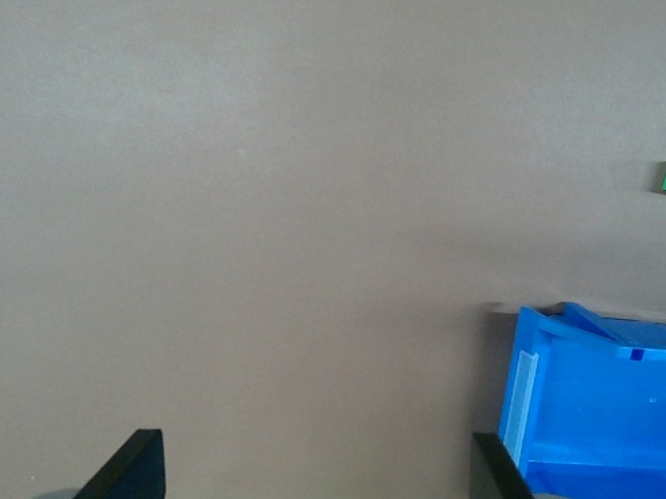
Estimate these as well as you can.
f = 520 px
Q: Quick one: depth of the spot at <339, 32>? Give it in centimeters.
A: About 58.6 cm
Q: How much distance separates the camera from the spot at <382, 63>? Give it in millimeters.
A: About 591 mm
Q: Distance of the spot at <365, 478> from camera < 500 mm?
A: No
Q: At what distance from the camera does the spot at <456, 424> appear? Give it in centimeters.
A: About 66.7 cm
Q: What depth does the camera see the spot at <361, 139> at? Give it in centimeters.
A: About 60.6 cm
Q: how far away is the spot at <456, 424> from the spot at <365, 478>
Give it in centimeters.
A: About 14.2 cm
